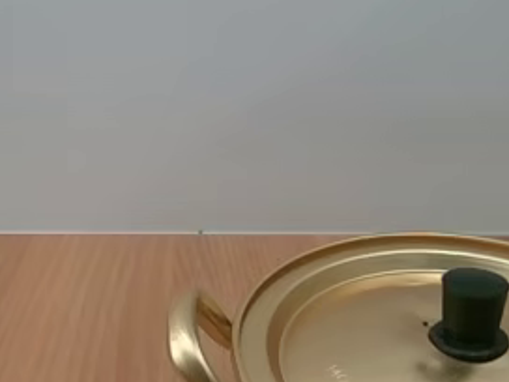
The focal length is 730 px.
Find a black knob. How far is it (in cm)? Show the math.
Location: (468, 332)
Edge pixels: (468, 362), (470, 268)
Span in pixels = sqrt((470 - 468)^2 + (362 - 268)^2) = 94 px
True span: about 3.3 cm
Distance from the camera = focal length * true span / span in pixels = 730 * 3.3 / 94 = 25.6 cm
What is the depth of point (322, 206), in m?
0.49
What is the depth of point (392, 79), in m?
0.45
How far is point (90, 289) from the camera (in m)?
0.44
